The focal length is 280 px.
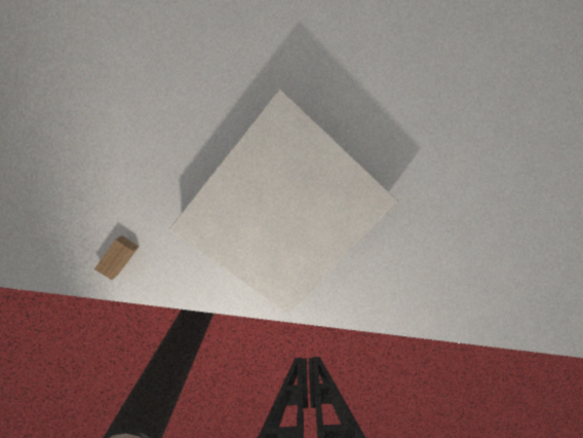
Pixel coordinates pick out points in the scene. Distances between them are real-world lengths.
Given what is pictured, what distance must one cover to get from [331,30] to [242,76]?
0.369 ft

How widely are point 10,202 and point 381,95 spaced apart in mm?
481

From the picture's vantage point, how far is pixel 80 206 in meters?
0.37

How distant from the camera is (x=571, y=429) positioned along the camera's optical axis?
1412mm

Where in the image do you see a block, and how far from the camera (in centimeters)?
(116, 257), 37.6 centimeters

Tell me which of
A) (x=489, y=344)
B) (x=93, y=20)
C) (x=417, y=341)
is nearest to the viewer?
(x=93, y=20)

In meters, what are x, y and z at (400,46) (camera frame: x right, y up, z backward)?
(0.127, 0.199, -0.318)

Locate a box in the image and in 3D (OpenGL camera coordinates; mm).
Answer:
[283, 206], at (-8, 15, -330)

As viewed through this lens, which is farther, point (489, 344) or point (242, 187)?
point (489, 344)

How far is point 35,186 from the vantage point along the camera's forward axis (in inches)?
14.33

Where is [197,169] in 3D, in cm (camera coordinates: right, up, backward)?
(-11.8, 6.3, -35.8)

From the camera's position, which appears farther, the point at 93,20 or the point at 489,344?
the point at 489,344

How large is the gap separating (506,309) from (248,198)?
433mm

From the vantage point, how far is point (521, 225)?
0.38 m

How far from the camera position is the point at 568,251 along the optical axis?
15.59 inches

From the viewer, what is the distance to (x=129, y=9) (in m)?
0.31

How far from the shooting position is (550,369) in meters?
1.29

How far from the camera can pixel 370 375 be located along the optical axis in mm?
1287

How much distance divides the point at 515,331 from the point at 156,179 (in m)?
0.59
